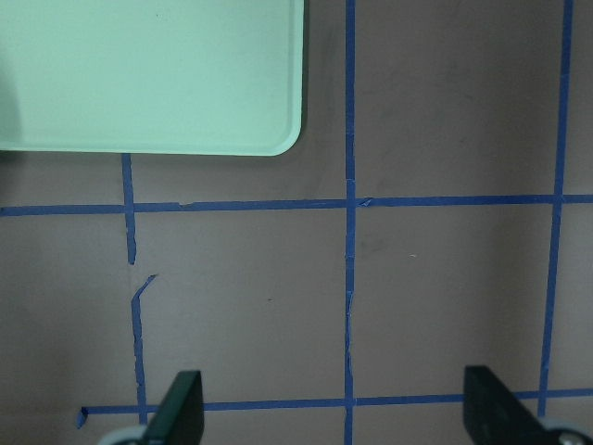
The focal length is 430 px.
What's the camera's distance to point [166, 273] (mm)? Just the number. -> 486
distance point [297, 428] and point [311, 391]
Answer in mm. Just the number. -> 51
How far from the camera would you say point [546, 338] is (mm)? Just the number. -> 516
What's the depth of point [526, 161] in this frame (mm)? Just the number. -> 484
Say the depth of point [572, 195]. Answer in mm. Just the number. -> 492
